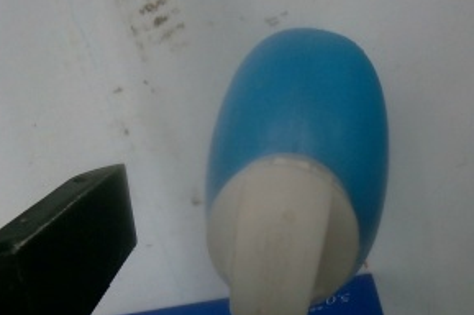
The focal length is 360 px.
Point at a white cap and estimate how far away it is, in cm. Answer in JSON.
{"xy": [284, 238], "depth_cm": 6.7}
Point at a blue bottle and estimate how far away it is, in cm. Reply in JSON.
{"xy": [296, 191], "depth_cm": 7.0}
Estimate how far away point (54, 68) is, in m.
0.271
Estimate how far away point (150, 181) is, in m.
0.281
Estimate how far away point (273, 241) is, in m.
0.067
